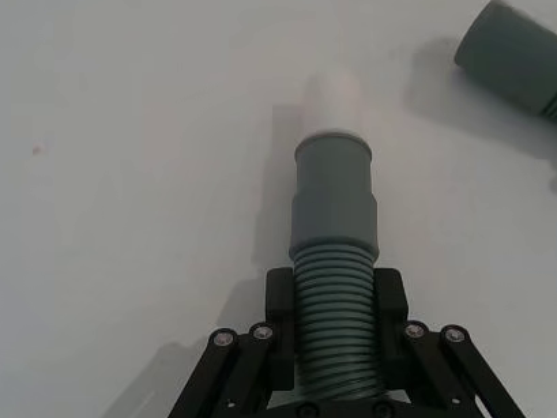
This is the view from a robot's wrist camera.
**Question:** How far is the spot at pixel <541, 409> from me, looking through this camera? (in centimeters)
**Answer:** Approximately 13.6 cm

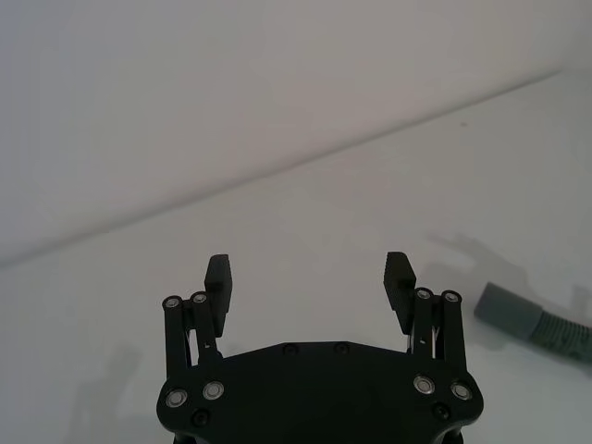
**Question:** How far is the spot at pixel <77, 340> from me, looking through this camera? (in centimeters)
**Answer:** Approximately 25.4 cm

